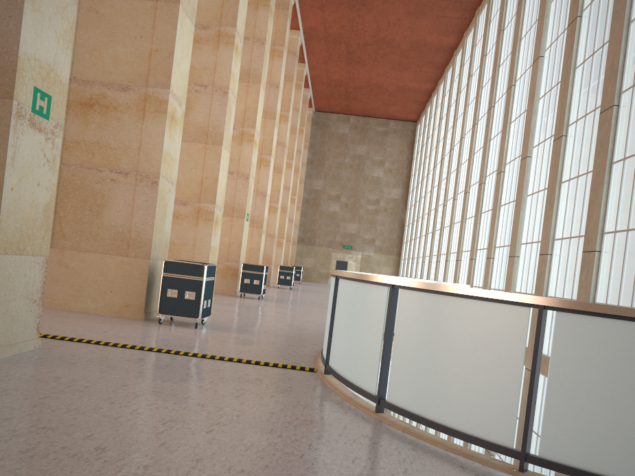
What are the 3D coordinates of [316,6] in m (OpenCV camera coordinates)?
(-0.05, -13.95, 37.49)

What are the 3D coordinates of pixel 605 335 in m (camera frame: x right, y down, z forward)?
(2.67, 0.91, 5.61)

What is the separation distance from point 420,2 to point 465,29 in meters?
4.41

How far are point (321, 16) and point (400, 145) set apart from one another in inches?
983

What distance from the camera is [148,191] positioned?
579 inches

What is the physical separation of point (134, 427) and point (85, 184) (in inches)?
401

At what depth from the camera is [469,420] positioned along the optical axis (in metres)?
6.42

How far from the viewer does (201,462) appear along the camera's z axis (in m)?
5.14

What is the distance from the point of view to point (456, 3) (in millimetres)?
34969

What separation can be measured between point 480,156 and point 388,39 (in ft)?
49.0

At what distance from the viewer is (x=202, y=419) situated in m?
6.50

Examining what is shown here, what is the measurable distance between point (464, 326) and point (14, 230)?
20.3ft

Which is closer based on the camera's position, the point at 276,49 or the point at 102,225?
the point at 102,225

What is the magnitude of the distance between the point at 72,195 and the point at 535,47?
16646 mm

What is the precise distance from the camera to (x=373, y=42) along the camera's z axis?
42.1m

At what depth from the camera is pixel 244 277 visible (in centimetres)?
2646

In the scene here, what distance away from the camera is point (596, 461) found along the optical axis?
553 centimetres

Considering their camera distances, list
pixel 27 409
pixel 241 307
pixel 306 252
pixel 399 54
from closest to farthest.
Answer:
pixel 27 409 < pixel 241 307 < pixel 399 54 < pixel 306 252

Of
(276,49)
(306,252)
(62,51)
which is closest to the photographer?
(62,51)

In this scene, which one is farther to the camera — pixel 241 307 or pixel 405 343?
pixel 241 307

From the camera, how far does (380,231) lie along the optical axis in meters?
61.7

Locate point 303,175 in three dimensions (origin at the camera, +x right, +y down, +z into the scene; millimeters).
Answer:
(-1444, -6244, 61103)

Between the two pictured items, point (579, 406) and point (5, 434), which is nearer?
point (5, 434)
